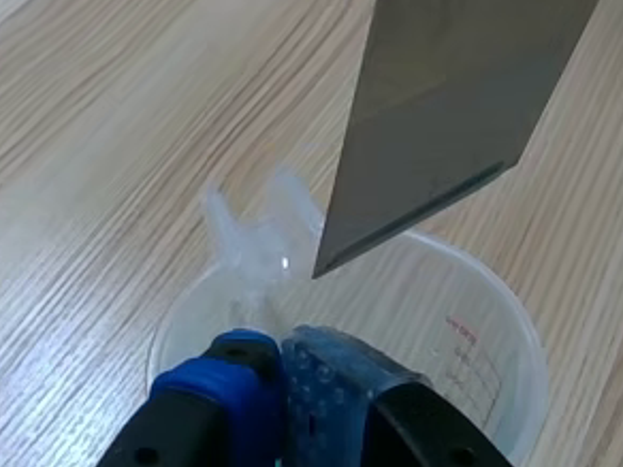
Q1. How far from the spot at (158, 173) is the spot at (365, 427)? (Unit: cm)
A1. 28.0 cm.

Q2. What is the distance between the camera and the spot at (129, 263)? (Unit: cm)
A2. 32.7 cm.

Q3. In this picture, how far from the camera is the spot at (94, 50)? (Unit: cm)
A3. 41.4 cm.

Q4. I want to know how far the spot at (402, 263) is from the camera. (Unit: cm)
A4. 23.5 cm.

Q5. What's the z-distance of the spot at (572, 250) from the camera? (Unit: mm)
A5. 346 mm.

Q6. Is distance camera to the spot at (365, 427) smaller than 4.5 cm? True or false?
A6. False.

